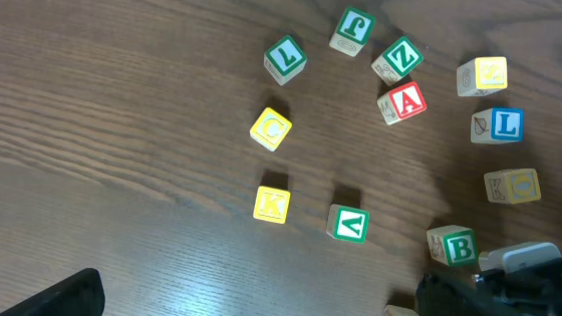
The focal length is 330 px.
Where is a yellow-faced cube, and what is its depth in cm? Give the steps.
Pixel: (273, 198)
Opposite edges: (268, 221), (275, 189)
Size in pixels = sqrt((275 - 268)**2 + (221 - 189)**2) = 33 px
Physical size ~ 3.1 cm
Depth = focal length * physical size / size in pixels = 330 * 3.1 / 33 = 31.0 cm
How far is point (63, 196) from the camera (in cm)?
33.2
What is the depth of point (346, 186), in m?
0.334
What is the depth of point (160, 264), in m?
0.331
